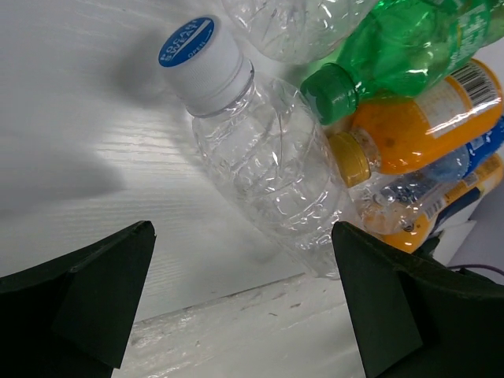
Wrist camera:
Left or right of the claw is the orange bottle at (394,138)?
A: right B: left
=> A
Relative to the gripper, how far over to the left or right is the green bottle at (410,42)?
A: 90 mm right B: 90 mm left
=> A
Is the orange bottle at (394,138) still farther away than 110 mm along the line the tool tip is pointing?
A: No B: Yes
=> A
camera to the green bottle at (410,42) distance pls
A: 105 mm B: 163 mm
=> B
